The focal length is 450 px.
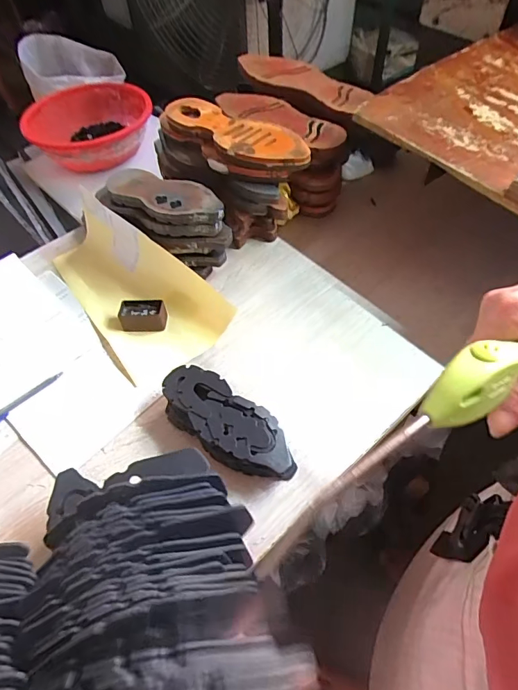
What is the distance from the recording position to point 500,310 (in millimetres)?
274

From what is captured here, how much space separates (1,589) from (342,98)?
2.856ft

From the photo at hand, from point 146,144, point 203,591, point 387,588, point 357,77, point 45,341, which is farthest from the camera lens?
point 357,77

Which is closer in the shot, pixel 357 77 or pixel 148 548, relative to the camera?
pixel 148 548

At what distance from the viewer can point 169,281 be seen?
70.7 centimetres

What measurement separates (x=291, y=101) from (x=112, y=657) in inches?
34.67

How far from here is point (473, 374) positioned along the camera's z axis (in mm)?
240

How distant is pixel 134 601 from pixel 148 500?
54 mm

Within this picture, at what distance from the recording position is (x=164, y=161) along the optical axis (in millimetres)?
844

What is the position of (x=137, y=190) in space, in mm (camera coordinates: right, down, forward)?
(-187, -239, 689)

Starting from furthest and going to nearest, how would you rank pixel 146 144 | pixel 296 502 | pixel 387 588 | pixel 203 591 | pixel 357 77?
pixel 357 77
pixel 146 144
pixel 387 588
pixel 296 502
pixel 203 591

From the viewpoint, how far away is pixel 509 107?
0.654 metres

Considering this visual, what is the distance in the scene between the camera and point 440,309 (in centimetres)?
70.3

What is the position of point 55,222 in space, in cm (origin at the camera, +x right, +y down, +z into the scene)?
(-65.3, -39.4, 143.3)

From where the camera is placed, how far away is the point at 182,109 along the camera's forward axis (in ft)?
2.619

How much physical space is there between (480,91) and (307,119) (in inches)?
10.81

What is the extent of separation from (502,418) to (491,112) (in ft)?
1.869

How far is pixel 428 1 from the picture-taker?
0.870 m

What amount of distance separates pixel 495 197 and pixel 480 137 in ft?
0.344

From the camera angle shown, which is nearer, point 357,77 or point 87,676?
point 87,676

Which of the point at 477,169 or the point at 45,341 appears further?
the point at 45,341

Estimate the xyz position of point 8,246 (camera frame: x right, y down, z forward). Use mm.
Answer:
(-708, -280, 1260)

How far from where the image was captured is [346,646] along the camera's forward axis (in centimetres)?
101.7
